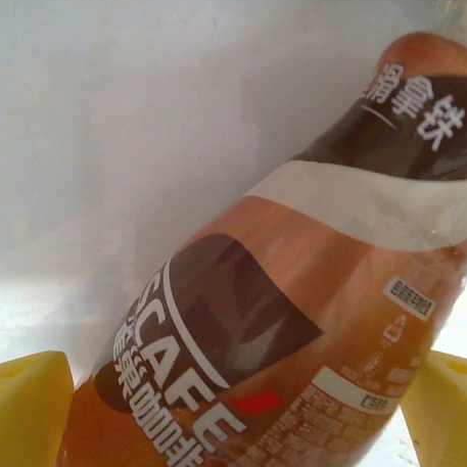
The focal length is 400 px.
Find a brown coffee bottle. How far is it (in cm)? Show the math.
Pixel: (310, 242)
Edges: (248, 193), (441, 327)
Size in pixels = √((441 - 248)² + (327 - 193)²) = 235 px
Physical size ≈ 4.3 cm
Distance from the camera = focal length · physical size / size in pixels = 400 · 4.3 / 235 = 7.3 cm
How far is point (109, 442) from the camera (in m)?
0.076
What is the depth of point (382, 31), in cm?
9.4
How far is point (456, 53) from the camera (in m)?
0.068
